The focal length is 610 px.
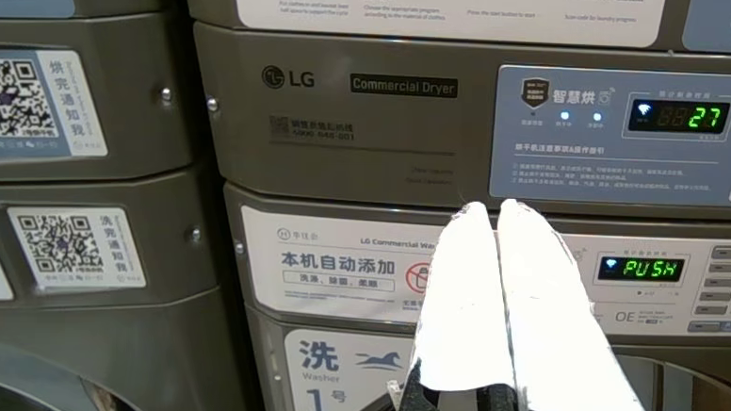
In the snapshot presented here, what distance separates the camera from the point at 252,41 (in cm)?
44.9

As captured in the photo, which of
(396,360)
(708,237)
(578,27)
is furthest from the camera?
(396,360)

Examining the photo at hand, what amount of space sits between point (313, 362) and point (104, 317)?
8.04 inches

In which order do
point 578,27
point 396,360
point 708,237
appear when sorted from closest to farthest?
point 578,27 < point 708,237 < point 396,360

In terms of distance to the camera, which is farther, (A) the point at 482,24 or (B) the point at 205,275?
(B) the point at 205,275

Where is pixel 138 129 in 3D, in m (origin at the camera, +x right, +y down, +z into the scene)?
(-0.180, -0.060, 0.525)

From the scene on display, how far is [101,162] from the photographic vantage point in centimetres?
53.2

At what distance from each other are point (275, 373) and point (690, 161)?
1.407 ft

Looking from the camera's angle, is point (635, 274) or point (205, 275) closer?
point (635, 274)

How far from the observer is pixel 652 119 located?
416mm

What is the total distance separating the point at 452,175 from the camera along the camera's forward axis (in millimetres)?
465

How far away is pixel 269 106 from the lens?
1.542ft

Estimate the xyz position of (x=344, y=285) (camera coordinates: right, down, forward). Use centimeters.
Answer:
(-1.7, 7.0, 54.0)

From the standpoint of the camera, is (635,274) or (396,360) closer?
(635,274)

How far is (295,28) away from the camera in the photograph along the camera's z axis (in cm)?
43.6

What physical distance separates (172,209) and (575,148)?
1.148ft

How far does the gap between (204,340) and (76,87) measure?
27.4 cm

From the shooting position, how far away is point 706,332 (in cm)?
50.3

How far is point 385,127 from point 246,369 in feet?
1.190

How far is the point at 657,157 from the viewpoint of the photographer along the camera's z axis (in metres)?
0.428

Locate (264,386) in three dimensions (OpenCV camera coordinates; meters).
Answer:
(-0.104, 0.189, 0.647)

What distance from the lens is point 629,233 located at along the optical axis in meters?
0.462

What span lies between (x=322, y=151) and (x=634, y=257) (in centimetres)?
26.2
